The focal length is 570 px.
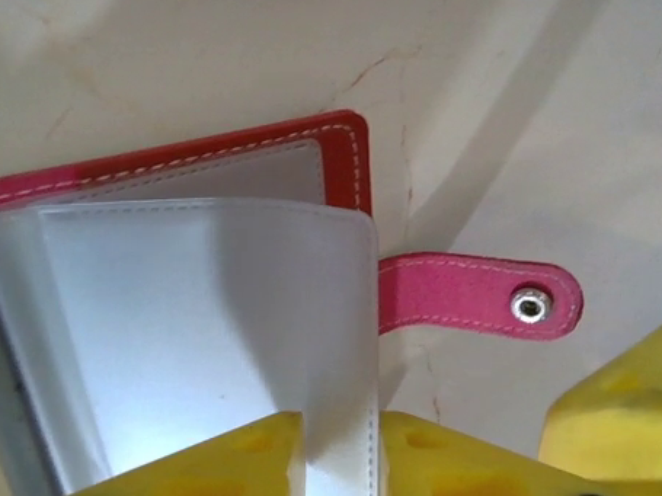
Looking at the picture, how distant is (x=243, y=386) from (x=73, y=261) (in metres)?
0.036

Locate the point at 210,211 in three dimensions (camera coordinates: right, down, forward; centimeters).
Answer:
(-2.0, -0.6, 9.4)

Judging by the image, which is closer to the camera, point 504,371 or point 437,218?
point 437,218

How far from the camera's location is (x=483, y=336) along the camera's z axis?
0.185 m

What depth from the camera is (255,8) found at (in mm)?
104

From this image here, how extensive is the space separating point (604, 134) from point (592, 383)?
0.118m

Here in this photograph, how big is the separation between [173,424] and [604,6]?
0.544 feet

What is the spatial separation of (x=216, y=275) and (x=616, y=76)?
15.5 cm

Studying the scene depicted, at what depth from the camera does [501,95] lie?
0.153 meters

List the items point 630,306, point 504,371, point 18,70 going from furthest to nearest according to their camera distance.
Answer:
point 630,306 → point 504,371 → point 18,70

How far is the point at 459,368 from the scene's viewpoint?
0.183m

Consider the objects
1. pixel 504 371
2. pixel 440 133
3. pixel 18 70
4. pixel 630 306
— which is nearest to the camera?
pixel 18 70

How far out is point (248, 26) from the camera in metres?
0.104

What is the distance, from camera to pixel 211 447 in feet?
0.256

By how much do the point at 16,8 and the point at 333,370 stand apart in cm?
7.5

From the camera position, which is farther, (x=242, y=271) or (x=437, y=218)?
(x=437, y=218)

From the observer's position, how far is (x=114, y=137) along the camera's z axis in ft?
0.315

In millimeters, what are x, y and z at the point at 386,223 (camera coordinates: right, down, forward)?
(14, -6, 142)

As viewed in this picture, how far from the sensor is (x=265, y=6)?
10.5 cm

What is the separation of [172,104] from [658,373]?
0.098 meters

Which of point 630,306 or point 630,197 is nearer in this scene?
point 630,197

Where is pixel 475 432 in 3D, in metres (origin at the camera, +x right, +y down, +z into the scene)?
(0.050, 0.064, 0.201)

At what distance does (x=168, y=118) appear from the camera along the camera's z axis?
10.0cm
